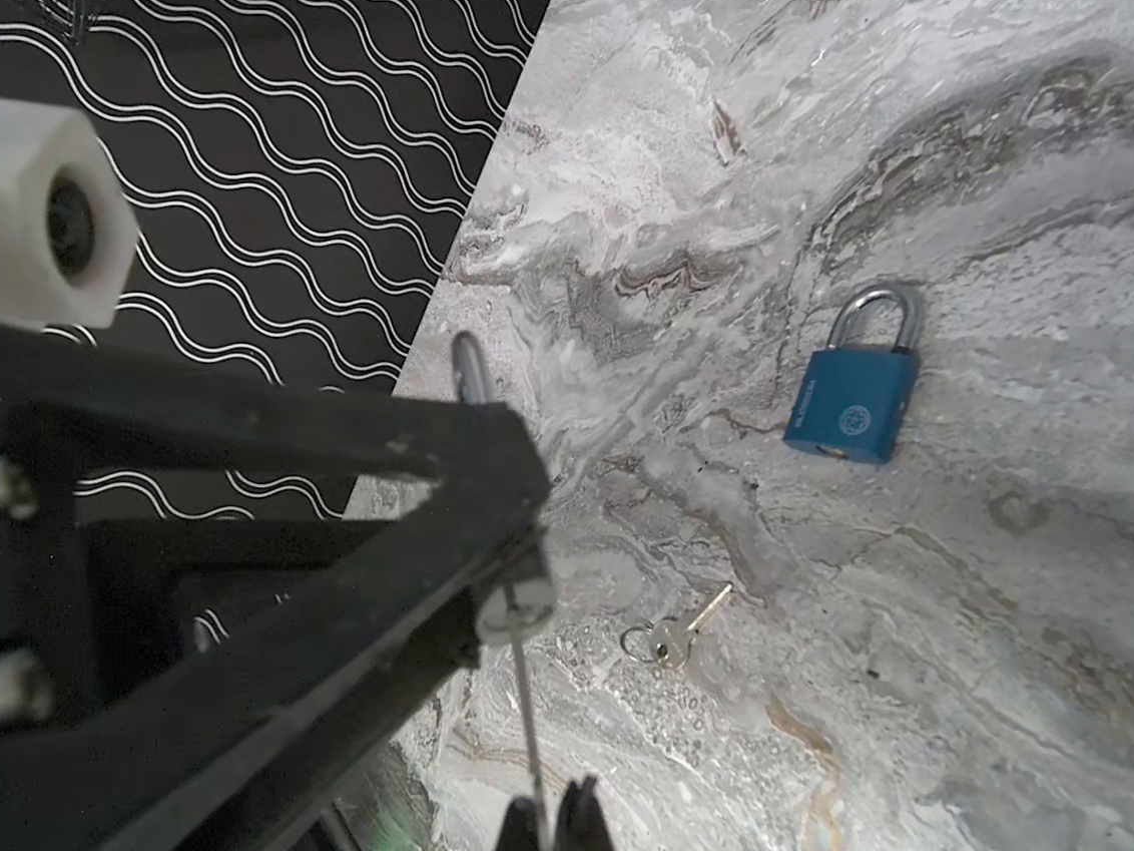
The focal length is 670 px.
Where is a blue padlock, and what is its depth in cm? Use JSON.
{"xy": [856, 388], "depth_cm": 23.2}
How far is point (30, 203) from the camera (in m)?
0.116
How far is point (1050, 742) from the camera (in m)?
0.171
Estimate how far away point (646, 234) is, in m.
0.379
